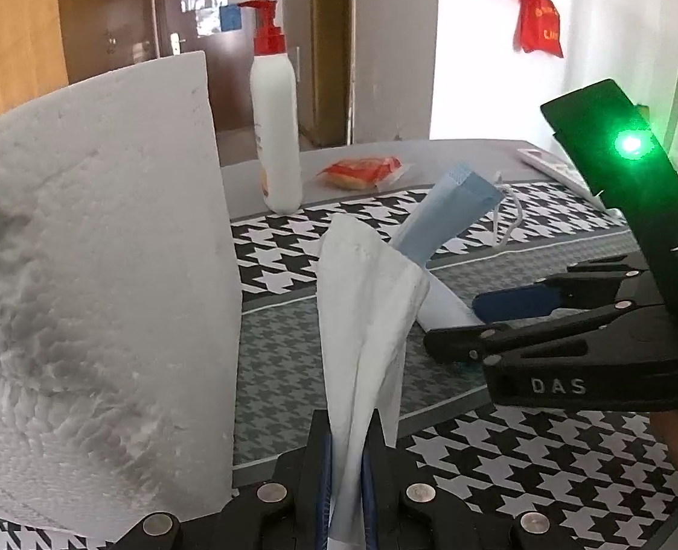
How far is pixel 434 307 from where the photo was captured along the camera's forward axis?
8.17 inches

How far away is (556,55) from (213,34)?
299.4cm

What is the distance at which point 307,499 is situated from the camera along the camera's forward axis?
0.07 metres

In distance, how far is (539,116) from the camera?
142.6 cm

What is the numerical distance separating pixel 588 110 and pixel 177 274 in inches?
5.43

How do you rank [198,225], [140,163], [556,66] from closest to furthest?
[140,163]
[198,225]
[556,66]

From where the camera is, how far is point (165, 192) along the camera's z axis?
10.6 cm

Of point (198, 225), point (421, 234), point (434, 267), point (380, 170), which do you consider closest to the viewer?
point (198, 225)

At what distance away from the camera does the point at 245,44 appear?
3031 millimetres

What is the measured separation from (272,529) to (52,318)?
2.38 inches

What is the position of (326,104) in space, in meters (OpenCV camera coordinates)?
(-0.092, -1.294, 2.592)

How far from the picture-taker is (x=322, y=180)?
1.284 feet

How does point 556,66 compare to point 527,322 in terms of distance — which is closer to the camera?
point 527,322

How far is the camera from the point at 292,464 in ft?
0.29

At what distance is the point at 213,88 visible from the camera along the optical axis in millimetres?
3177

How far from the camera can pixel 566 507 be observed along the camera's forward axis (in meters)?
0.12

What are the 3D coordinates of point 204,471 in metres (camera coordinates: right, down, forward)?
(-0.047, 0.066, 0.108)

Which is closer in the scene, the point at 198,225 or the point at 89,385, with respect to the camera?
the point at 89,385

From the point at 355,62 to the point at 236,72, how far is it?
1.92 meters

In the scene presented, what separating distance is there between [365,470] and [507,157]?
0.54 m

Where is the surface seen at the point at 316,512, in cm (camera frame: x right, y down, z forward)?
(-0.5, 5.2, 7.0)

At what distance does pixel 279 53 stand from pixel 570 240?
0.31 metres

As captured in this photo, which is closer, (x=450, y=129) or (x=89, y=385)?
(x=89, y=385)
